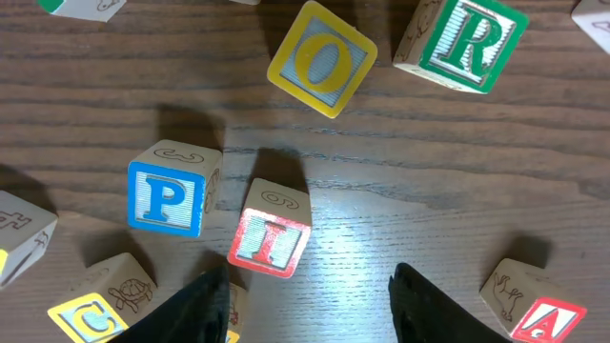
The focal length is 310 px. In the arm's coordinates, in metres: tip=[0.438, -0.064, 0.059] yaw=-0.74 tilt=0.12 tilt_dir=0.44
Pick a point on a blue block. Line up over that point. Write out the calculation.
Blue block: at (166, 194)
Spot straight below the gripper: (301, 219)
Error right in the image ≈ -0.054 m
Error up in the image ≈ 0.013 m
Image right, in the arm's axes = (cos(yaw), sin(yaw)) = (cos(-0.74), sin(-0.74)) = (0.738, -0.674)
Image up, in the arm's axes = (-sin(yaw), cos(yaw)) = (0.674, 0.738)
Move = error right * image right + error up * image up = -0.054 * (0.738, -0.674) + 0.013 * (0.674, 0.738) = (-0.031, 0.046) m
Goal = tip + move = (0.438, -0.064) + (-0.031, 0.046) = (0.407, -0.018) m
Distance to move = sqrt((-0.031)^2 + 0.046^2) = 0.055 m
Lined up before the move (within 0.02 m)? 0.055 >= 0.02, so no
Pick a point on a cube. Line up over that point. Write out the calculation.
Cube: at (325, 57)
Spot straight below the gripper: (301, 219)
Error right in the image ≈ 0.009 m
Error up in the image ≈ 0.065 m
Image right, in the arm's axes = (cos(yaw), sin(yaw)) = (cos(-0.74), sin(-0.74)) = (0.738, -0.674)
Image up, in the arm's axes = (-sin(yaw), cos(yaw)) = (0.674, 0.738)
Move = error right * image right + error up * image up = 0.009 * (0.738, -0.674) + 0.065 * (0.674, 0.738) = (0.050, 0.042) m
Goal = tip + move = (0.438, -0.064) + (0.050, 0.042) = (0.488, -0.022) m
Distance to move = sqrt(0.050^2 + 0.042^2) = 0.065 m
Lined up before the move (within 0.02 m)? 0.065 >= 0.02, so no
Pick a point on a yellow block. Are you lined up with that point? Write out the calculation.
Yellow block: at (86, 317)
Spot straight below the gripper: (301, 219)
Error right in the image ≈ -0.103 m
Error up in the image ≈ -0.052 m
Image right, in the arm's axes = (cos(yaw), sin(yaw)) = (cos(-0.74), sin(-0.74)) = (0.738, -0.674)
Image up, in the arm's axes = (-sin(yaw), cos(yaw)) = (0.674, 0.738)
Move = error right * image right + error up * image up = -0.103 * (0.738, -0.674) + (-0.052) * (0.674, 0.738) = (-0.111, 0.031) m
Goal = tip + move = (0.438, -0.064) + (-0.111, 0.031) = (0.327, -0.033) m
Distance to move = sqrt((-0.111)^2 + 0.031^2) = 0.115 m
Lined up (within 0.02 m)? 0.115 >= 0.02, so no
